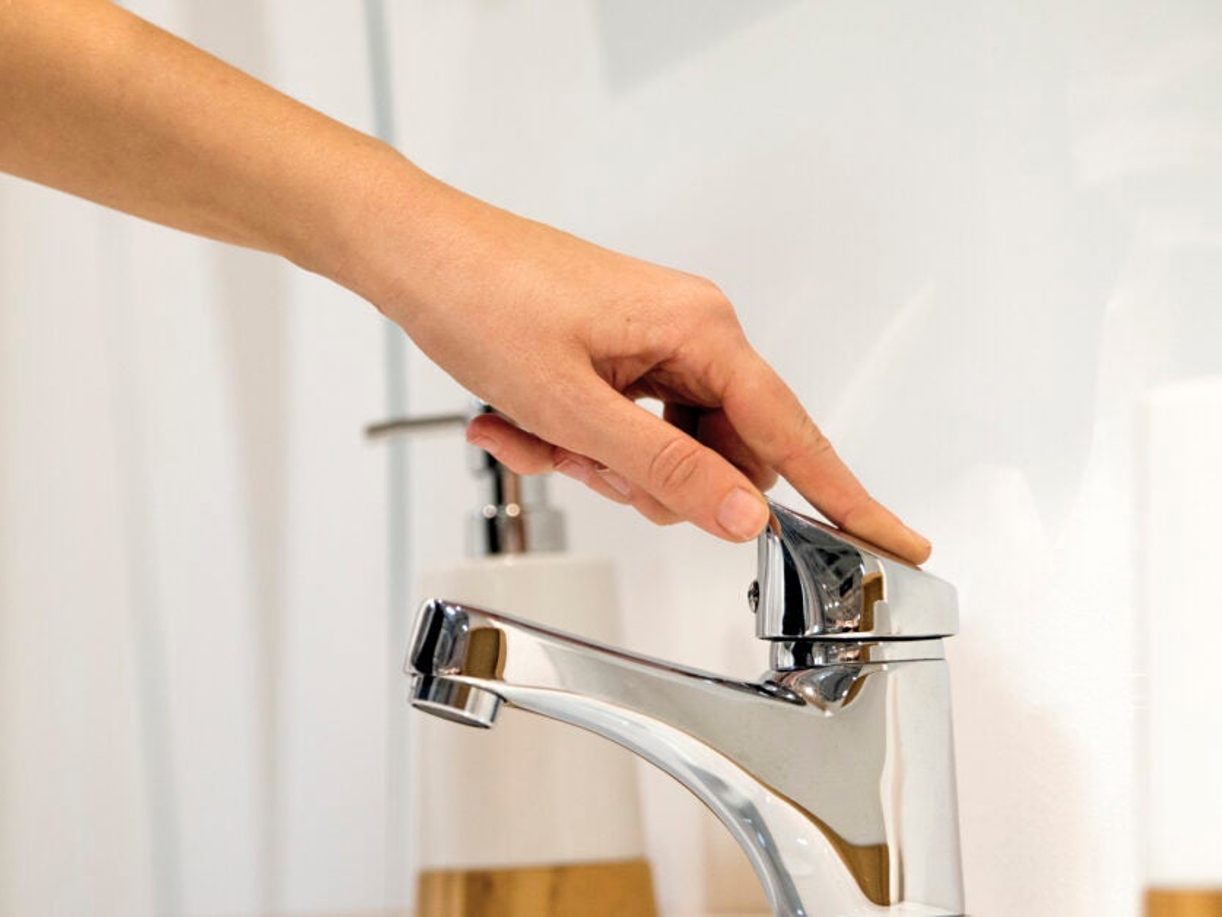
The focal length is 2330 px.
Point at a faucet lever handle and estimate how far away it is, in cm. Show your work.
Position in the image: (843, 587)
Edge pixels: (759, 565), (958, 619)
Apparent size = sqrt((958 - 759)**2 + (619 - 565)**2) = 206 px
Physical size ~ 5.3 cm
Depth = focal length * physical size / apparent size = 2330 * 5.3 / 206 = 59.9 cm
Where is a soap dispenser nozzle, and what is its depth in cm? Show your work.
Position in the image: (498, 494)
Edge pixels: (400, 418), (555, 551)
Apparent size = sqrt((555 - 400)**2 + (551 - 418)**2) = 204 px
Physical size ~ 6.4 cm
Depth = focal length * physical size / apparent size = 2330 * 6.4 / 204 = 73.1 cm
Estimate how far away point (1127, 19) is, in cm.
64.3
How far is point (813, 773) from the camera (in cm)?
59.9
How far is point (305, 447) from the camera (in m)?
0.87
